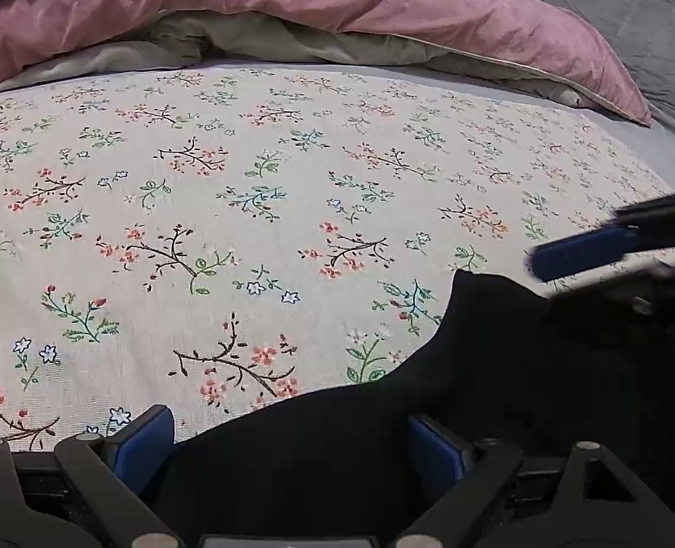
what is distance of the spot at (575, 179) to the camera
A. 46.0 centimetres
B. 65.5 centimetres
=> A. 46.0 centimetres
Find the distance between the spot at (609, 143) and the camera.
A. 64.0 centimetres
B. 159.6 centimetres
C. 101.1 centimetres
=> A. 64.0 centimetres
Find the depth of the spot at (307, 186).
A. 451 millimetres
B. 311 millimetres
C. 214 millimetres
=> B. 311 millimetres
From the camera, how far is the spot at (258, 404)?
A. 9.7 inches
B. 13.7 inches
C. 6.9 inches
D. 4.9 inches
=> C. 6.9 inches
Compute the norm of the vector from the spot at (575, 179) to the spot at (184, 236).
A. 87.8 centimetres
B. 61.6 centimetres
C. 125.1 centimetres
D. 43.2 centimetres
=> D. 43.2 centimetres
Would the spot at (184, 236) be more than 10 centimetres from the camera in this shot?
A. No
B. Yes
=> B. Yes
